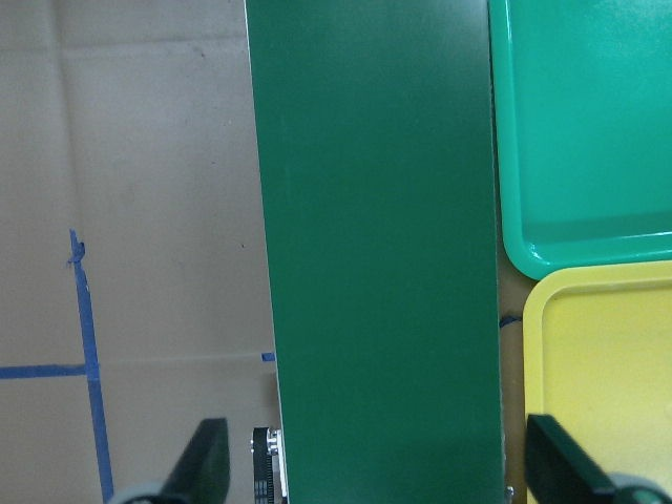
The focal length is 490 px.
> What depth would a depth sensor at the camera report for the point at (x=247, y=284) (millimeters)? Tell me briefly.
I'd say 385 millimeters.
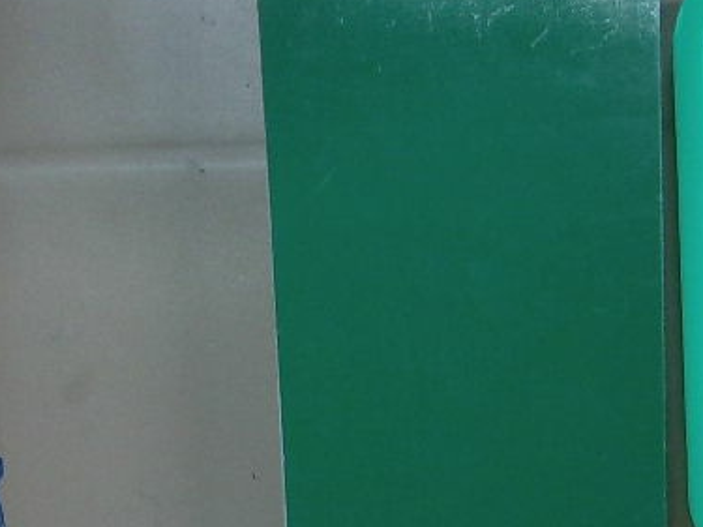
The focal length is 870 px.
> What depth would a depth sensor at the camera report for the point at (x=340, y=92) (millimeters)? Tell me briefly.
I'd say 329 millimeters.
